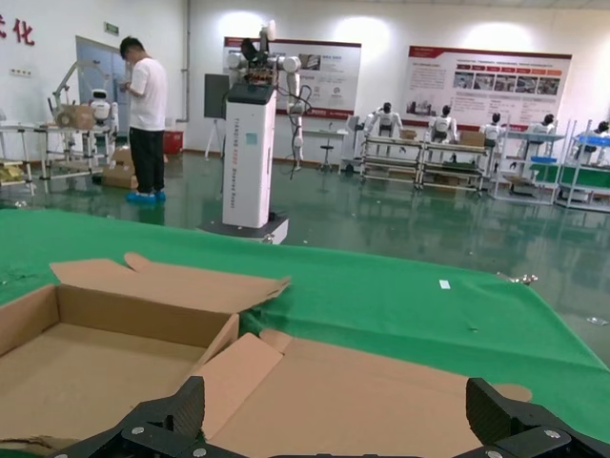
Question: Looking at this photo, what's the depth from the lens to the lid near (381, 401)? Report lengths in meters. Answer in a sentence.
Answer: The camera sees the lid near (381, 401) at a depth of 0.4 metres.

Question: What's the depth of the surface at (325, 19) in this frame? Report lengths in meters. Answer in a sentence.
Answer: The distance from the camera to the surface at (325, 19) is 6.2 metres.

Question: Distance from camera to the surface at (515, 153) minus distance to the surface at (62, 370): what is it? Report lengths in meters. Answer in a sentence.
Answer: The difference in camera distance, the surface at (515, 153) minus the surface at (62, 370), is 5.3 metres.

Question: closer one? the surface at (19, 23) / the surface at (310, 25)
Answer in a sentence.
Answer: Comparing the surface at (19, 23) with the surface at (310, 25), the nearer to the camera is the surface at (19, 23).

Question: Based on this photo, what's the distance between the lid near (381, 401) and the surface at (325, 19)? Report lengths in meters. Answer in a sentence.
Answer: A string stretched from the lid near (381, 401) to the surface at (325, 19) would measure 6.8 metres.

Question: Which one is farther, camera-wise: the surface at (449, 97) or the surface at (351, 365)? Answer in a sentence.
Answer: Of the surface at (449, 97) and the surface at (351, 365), the more distant from the viewpoint is the surface at (449, 97).

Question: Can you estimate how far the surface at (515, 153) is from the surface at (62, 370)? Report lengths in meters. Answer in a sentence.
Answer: The vector from the surface at (62, 370) to the surface at (515, 153) has a length of 6.5 metres.

